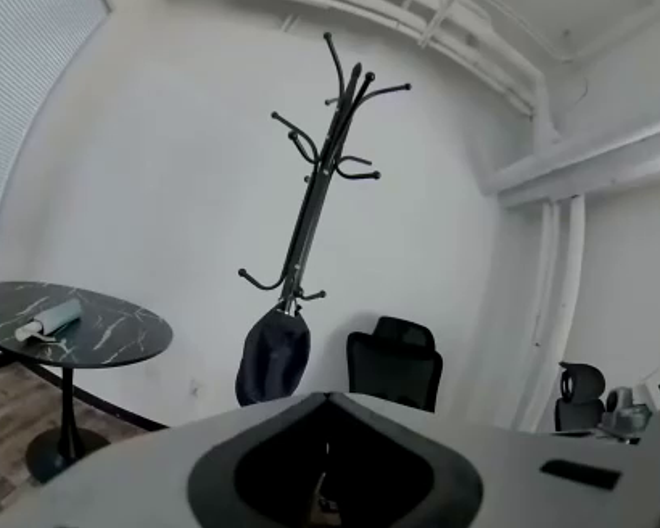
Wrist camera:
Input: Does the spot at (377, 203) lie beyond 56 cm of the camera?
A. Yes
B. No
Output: A
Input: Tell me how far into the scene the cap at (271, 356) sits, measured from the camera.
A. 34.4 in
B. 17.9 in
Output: B
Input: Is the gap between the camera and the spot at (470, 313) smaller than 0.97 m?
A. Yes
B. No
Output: B
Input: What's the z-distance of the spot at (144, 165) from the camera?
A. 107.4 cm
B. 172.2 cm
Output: A
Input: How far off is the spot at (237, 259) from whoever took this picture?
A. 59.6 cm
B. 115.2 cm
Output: B
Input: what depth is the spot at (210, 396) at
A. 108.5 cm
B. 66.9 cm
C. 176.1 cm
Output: A
